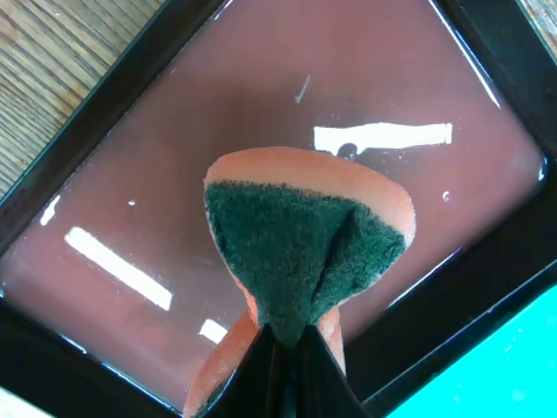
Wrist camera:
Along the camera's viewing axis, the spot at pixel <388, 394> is 23.1cm out.
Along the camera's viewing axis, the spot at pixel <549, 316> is 22.3cm out.
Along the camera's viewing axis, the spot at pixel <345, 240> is 9.2cm out.
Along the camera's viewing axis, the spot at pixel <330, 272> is 9.2cm out.
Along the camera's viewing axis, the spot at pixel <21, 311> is 20.7cm out.
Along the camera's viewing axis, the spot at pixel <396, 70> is 17.2cm out.
